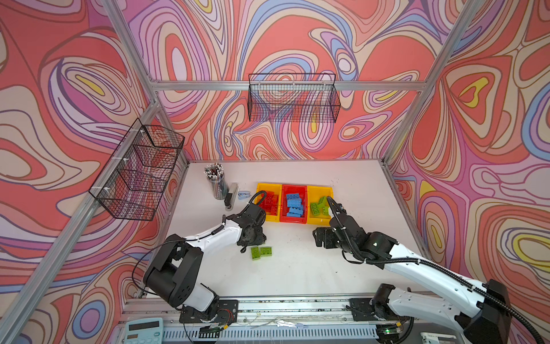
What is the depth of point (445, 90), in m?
0.852
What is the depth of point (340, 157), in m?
1.281
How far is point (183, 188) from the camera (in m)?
1.135
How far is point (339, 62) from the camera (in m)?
0.895
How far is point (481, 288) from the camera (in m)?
0.422
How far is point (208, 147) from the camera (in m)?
1.219
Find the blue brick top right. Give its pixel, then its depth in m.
(292, 199), 1.046 m
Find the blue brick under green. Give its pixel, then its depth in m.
(297, 204), 0.998 m
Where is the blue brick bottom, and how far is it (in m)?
(295, 211), 0.977 m
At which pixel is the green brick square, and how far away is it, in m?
(264, 251), 0.876 m
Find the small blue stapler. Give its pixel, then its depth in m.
(241, 195), 1.048 m
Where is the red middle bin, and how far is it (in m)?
(287, 189), 1.066 m
